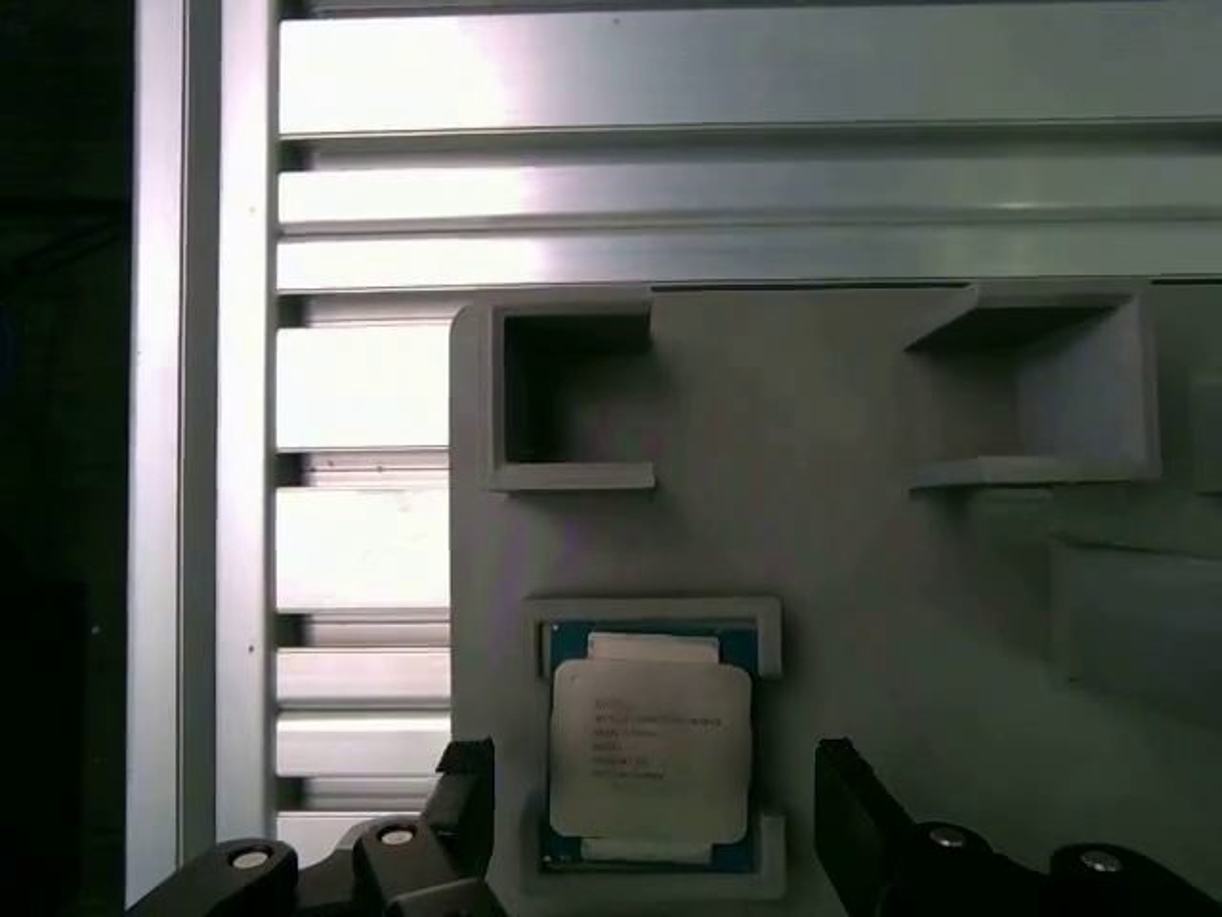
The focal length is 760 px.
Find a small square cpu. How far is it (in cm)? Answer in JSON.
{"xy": [652, 744], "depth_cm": 16.1}
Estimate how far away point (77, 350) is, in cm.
103.9
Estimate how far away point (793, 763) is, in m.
0.176
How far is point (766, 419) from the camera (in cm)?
18.0
